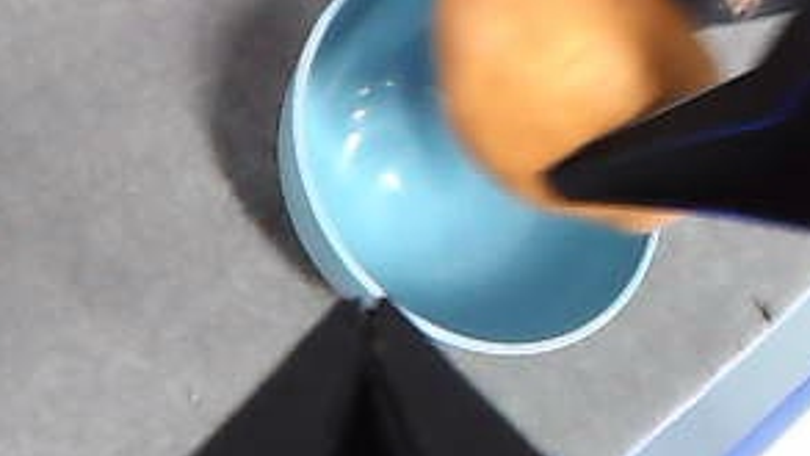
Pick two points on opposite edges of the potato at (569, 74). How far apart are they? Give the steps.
Physical size ≈ 5.6 cm
Edges: (435, 36), (666, 102)
Apparent size = sqrt((666 - 435)^2 + (102 - 36)^2) = 240 px
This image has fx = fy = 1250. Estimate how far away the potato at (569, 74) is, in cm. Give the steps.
Distance = focal length * physical size / apparent size = 1250 * 5.6 / 240 = 29.2 cm
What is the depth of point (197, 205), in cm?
37.3
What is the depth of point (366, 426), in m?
0.110
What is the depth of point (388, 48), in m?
0.393
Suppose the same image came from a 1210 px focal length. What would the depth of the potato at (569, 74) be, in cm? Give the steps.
Distance = focal length * physical size / apparent size = 1210 * 5.6 / 240 = 28.2 cm
